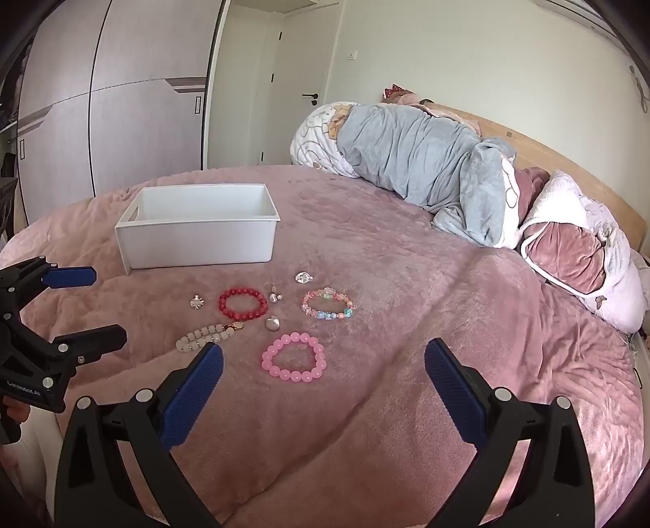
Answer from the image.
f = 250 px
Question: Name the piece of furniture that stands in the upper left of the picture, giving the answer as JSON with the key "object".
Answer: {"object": "wardrobe"}

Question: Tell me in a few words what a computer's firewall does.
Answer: Filters network traffic

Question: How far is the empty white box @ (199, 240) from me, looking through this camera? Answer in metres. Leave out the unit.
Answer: 0.38

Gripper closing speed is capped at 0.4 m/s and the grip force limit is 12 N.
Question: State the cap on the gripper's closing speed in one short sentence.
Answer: The gripper's closing speed is capped at 0.4 m/s.

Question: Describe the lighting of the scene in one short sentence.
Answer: The room is brightly and fairly evenly lit.

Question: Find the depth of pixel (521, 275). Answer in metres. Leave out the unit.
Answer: 0.53

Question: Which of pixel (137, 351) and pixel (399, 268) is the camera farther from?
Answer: pixel (399, 268)

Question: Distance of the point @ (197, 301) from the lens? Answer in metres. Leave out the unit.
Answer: 0.33

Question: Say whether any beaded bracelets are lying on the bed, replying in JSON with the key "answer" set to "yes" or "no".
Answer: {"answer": "yes"}

